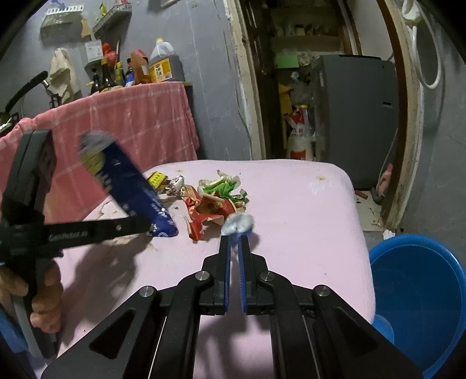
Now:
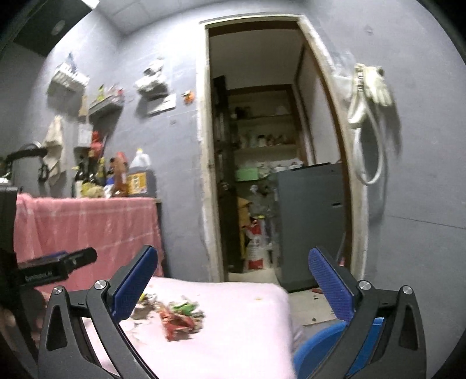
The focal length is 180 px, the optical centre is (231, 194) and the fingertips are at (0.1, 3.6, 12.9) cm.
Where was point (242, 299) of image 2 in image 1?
[298, 177]
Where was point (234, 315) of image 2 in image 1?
[289, 197]
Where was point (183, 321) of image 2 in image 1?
[218, 207]
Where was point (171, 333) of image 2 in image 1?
[199, 229]
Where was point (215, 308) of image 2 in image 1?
[262, 188]
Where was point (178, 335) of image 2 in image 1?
[209, 230]
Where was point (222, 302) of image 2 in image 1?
[271, 181]
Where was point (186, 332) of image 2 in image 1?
[221, 224]
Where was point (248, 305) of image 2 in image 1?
[308, 185]
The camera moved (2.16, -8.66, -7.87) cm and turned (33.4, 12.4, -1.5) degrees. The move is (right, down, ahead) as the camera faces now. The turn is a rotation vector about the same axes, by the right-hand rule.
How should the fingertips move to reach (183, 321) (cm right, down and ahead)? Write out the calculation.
Same point in image 1: (218, 207)
Lens distortion: too large to triangulate
Depth by eye ≈ 22.0 cm
Right of the camera ≈ -7.4 cm
Down from the camera ≈ 19.7 cm
Offset = (right, down, depth) − fingertips = (-7.4, 19.7, 22.0) − (0.1, 3.6, 12.9) = (-7.5, 16.1, 9.1) cm
Between the fingers? no
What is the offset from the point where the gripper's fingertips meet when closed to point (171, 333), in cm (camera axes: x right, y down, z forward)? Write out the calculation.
Same point in image 1: (199, 229)
Lens distortion: too large to triangulate
Depth by eye ≈ 19.1 cm
Right of the camera ≈ -8.6 cm
Down from the camera ≈ 20.2 cm
Offset = (right, down, depth) − fingertips = (-8.6, 20.2, 19.1) − (0.1, 3.6, 12.9) = (-8.7, 16.6, 6.2) cm
Between the fingers? no
